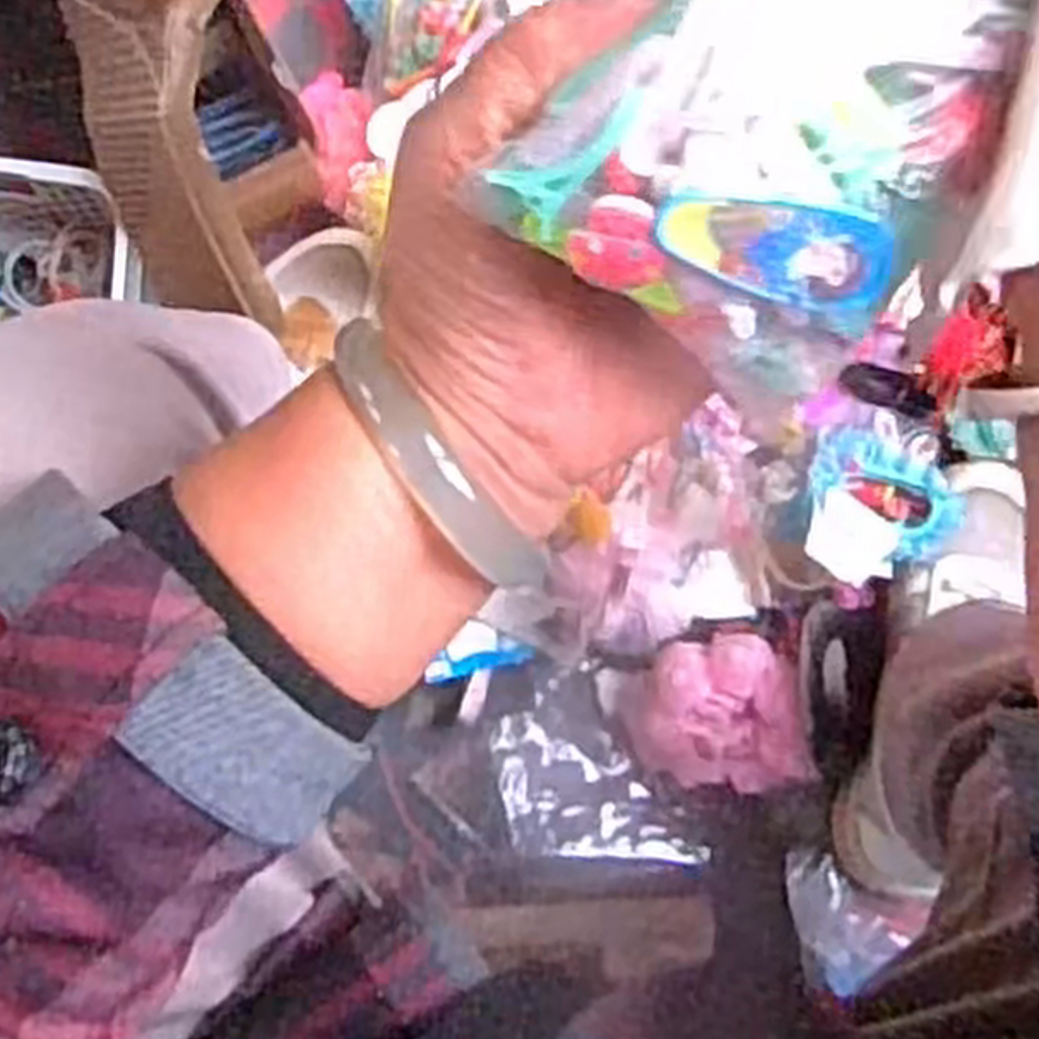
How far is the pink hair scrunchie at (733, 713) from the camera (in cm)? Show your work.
Opposite edges: (626, 719), (808, 720)
Physical size ≈ 10.1 cm
Apparent size = √((808 − 626)² + (720 − 719)²) = 182 px
Focal length ≈ 1360 px
Depth = focal length × physical size / apparent size = 1360 × 10.1 / 182 = 75.5 cm
